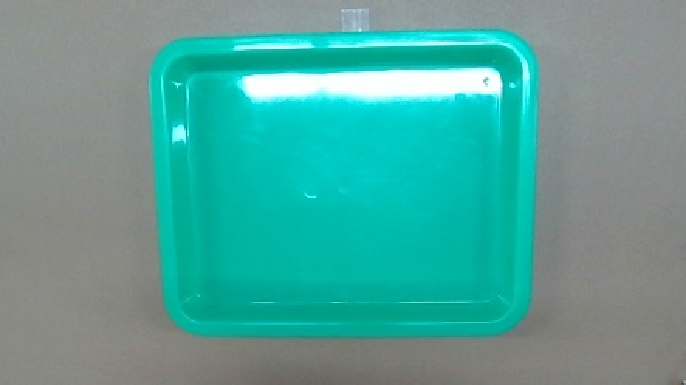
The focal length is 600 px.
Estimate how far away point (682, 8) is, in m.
0.509
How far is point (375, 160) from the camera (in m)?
0.545
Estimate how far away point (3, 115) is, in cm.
55.4
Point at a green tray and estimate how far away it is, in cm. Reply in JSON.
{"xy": [171, 200], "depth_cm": 53.4}
